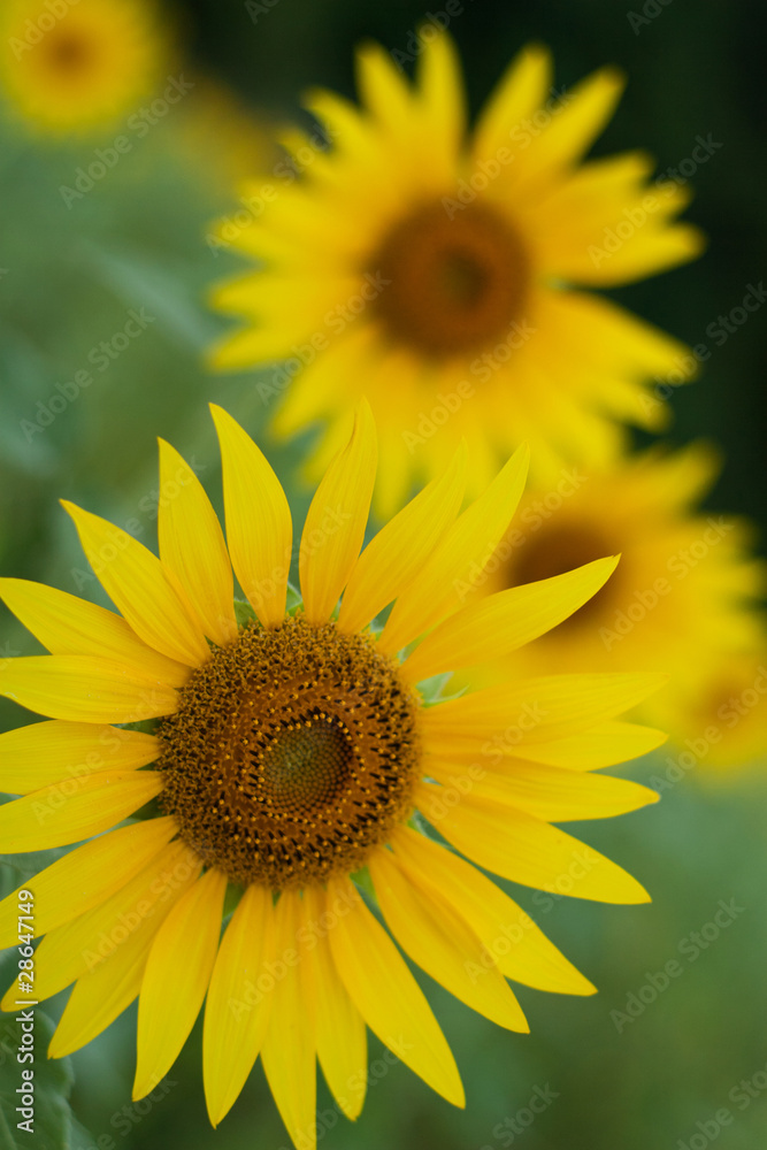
The yellow petal near column 237, row 1001 has a depth from the camera of 0.42 m.
In camera coordinates, the spot at pixel column 102, row 683 has a depth of 0.40 m.
From the lens, the sunflower near column 460, row 273 is about 0.59 m away.
